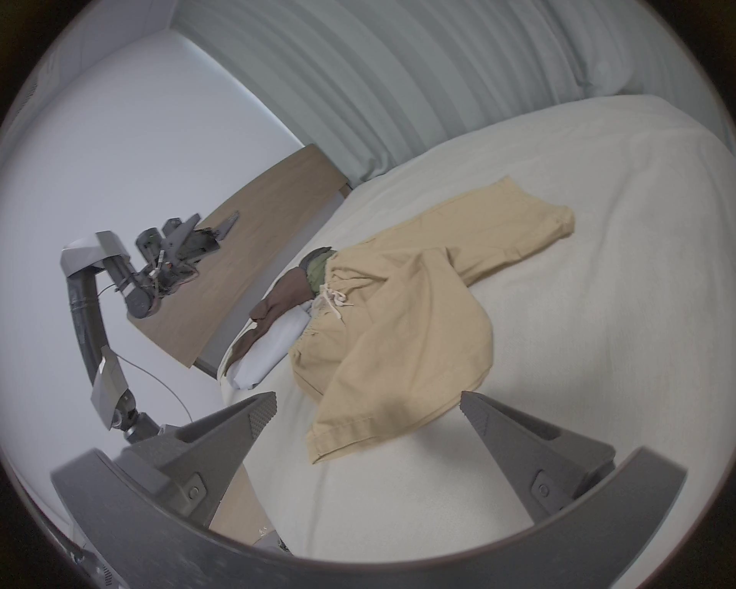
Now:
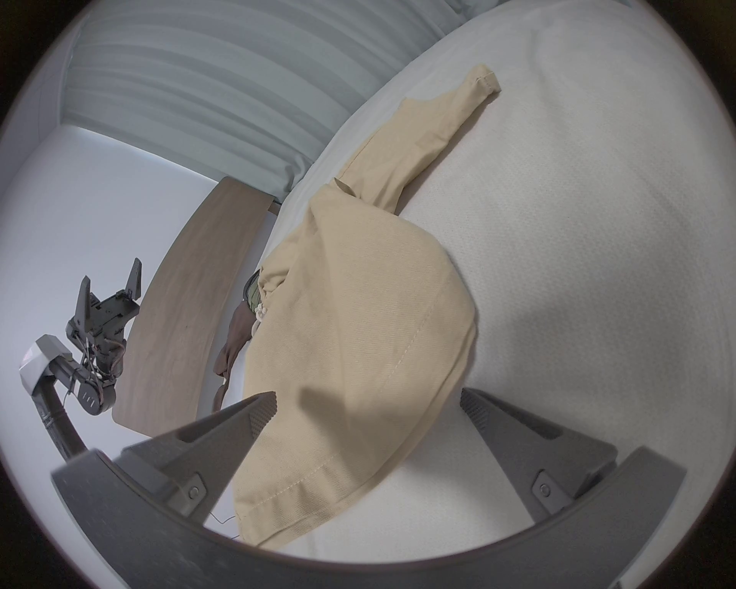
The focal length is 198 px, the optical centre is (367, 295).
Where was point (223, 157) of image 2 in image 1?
[317, 126]
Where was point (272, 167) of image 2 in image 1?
[358, 154]
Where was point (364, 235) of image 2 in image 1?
[457, 302]
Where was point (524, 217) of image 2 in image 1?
[536, 330]
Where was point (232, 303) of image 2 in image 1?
[281, 261]
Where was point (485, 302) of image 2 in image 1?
[498, 361]
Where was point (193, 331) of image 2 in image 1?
[234, 270]
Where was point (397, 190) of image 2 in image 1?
[479, 272]
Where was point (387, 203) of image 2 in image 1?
[468, 277]
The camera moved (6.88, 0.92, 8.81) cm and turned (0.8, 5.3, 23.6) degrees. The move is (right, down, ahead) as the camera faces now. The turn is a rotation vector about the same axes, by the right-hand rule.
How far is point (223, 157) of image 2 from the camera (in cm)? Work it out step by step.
Same point in image 1: (317, 126)
Lens distortion: too large to triangulate
Estimated depth ≈ 90.5 cm
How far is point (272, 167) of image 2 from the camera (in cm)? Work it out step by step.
Same point in image 1: (358, 154)
Lens distortion: too large to triangulate
Estimated depth ≈ 103.3 cm
